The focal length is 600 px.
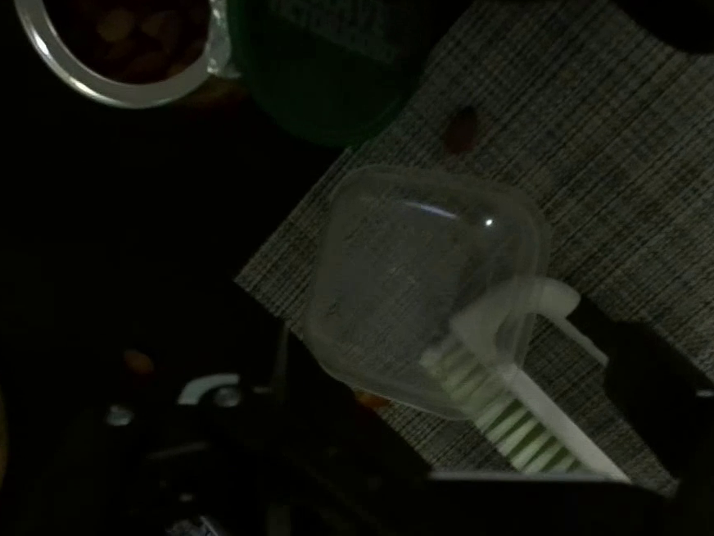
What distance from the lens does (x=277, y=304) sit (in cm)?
27.9

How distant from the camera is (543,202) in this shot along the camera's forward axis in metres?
0.243

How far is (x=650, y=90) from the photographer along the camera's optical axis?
0.743ft

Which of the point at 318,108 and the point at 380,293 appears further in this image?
the point at 380,293

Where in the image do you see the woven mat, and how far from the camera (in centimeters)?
(689, 193), 23.2 centimeters

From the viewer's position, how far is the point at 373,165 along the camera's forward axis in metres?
0.253

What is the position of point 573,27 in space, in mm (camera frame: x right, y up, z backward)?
(79, 88, -226)

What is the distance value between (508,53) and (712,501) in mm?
185

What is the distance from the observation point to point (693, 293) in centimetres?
24.0

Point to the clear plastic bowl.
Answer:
(403, 251)

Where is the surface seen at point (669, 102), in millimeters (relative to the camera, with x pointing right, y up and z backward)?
(114, 60, -226)

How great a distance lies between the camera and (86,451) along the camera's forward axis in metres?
0.099

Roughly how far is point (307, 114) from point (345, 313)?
9.7 cm

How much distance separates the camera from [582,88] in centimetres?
23.0

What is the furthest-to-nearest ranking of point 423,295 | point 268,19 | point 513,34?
point 423,295
point 513,34
point 268,19

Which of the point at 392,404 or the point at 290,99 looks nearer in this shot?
the point at 290,99

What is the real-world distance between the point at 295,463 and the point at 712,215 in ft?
0.673

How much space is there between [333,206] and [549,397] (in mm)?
117

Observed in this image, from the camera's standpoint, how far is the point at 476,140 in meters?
0.242
